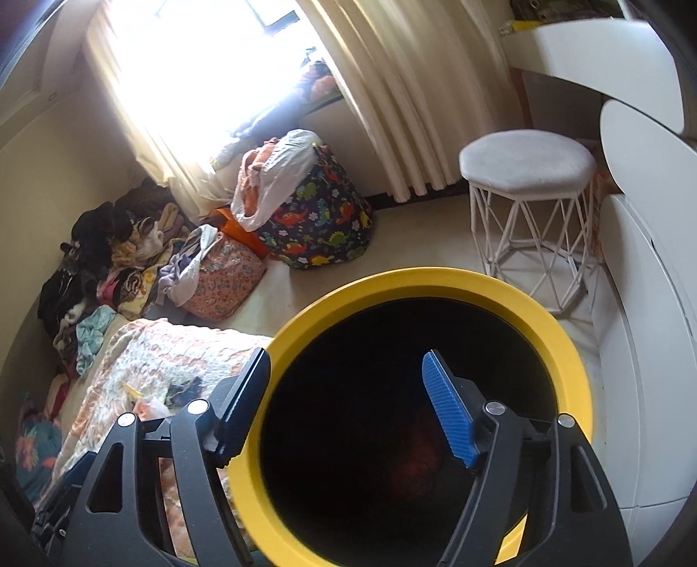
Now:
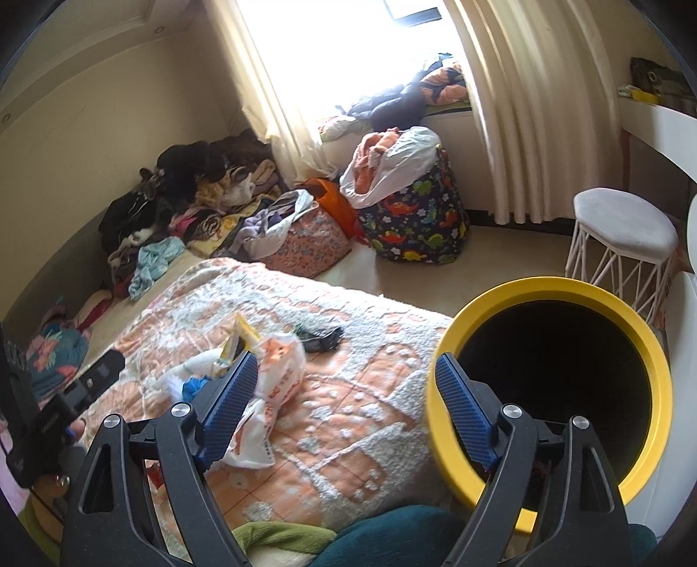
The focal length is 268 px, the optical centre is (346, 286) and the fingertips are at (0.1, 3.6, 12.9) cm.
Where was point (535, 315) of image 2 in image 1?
[385, 318]
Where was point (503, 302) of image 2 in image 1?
[328, 318]
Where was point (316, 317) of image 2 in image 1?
[186, 369]
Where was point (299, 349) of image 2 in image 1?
[159, 407]
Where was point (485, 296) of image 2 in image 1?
[302, 316]
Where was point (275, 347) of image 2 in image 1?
[141, 411]
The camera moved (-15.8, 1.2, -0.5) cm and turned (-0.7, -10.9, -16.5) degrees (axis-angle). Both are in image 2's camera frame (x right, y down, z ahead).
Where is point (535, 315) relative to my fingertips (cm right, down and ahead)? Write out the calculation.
Same point in image 1: (385, 318)
Lens distortion: too large to triangulate
Depth by eye ≈ 25.2 cm
Right of the camera ≈ 21.8 cm
Down from the camera ≈ 3.3 cm
From the fingertips = (right, down, depth) - fingertips = (21.8, 3.3, 25.2) - (0.1, 3.6, 12.9) = (21.7, -0.3, 12.3) cm
Between the fingers? no
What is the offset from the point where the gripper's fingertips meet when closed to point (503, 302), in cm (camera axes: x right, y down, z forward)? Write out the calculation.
Same point in image 1: (328, 318)
Lens distortion: too large to triangulate
Depth by eye ≈ 25.5 cm
Right of the camera ≈ 17.1 cm
Down from the camera ≈ 1.8 cm
From the fingertips = (right, down, depth) - fingertips = (17.1, 1.8, 25.5) - (0.1, 3.6, 12.9) = (17.0, -1.8, 12.6) cm
Between the fingers? no
